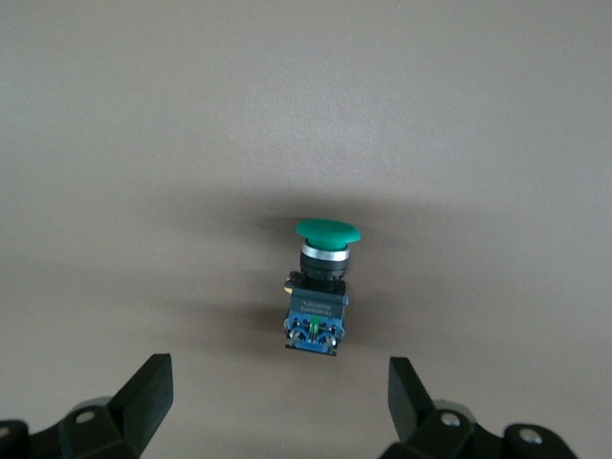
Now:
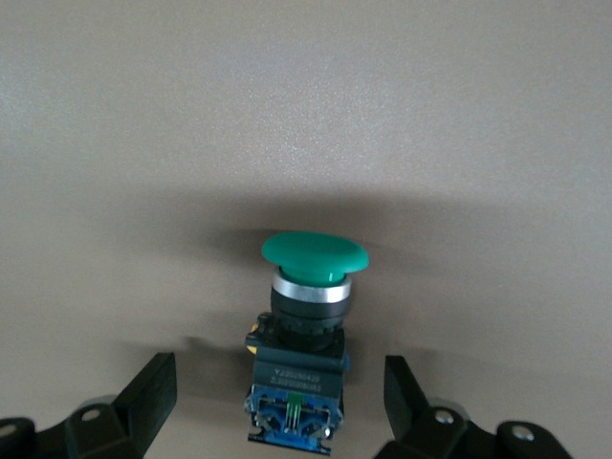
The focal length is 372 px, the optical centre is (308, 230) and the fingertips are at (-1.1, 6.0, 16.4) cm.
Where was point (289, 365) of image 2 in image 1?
[312, 299]
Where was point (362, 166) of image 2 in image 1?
[358, 178]
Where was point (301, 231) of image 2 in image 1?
[317, 218]
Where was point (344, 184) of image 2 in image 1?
[347, 188]
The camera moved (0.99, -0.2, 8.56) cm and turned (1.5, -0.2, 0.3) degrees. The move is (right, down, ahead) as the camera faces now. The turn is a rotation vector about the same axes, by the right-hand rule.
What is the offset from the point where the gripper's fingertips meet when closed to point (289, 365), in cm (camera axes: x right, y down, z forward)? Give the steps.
Same point in image 1: (312, 299)
Lens distortion: small
With the camera's turn undone = (312, 299) rotated by (-1.5, 0.2, -0.3) degrees = (314, 309)
Disparity in y = 309 - 365 = -56 px
Pixels from centre = 309 - 230 = 79 px
Depth = (focal length * move down - pixels from centre * move ahead) / disparity = (372 * (-0.2) - 79 * 8.56) / (-56) = (-74.4 - 676.24) / (-56) = -750.64 / (-56) = 13.4 cm
Right of the camera = (x - centre x) * depth / focal length = (289 - 308) * 13.4 / 372 = -0.7 cm
Down from the camera = (y - centre y) * depth / focal length = (365 - 230) * 13.4 / 372 = 4.9 cm
From the fingertips = (right, down, depth) - fingertips = (-0.7, 4.9, 13.4) - (-1.1, 6.0, 16.4) = (0.4, -1.1, -3.0) cm
Would closing now pinch that exact spot? maybe
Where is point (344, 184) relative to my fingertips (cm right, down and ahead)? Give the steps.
Same point in image 1: (347, 188)
Lens distortion: small
With the camera's turn undone = (347, 188) rotated by (-1.5, 0.2, -0.3) degrees = (348, 198)
Disparity in y = 198 - 184 = 14 px
Pixels from centre = 198 - 230 = -32 px
Depth = (focal length * move down - pixels from centre * move ahead) / disparity = (372 * (-0.2) - (-32) * 8.56) / 14 = (-74.4 - (-273.92)) / 14 = 199.52 / 14 = 14.3 cm
Right of the camera = (x - centre x) * depth / focal length = (344 - 308) * 14.3 / 372 = 1.4 cm
Down from the camera = (y - centre y) * depth / focal length = (184 - 230) * 14.3 / 372 = -1.8 cm
From the fingertips = (right, down, depth) - fingertips = (1.4, -1.8, 14.3) - (-1.1, 6.0, 16.4) = (2.5, -7.8, -2.1) cm
Would closing now pinch that exact spot? no
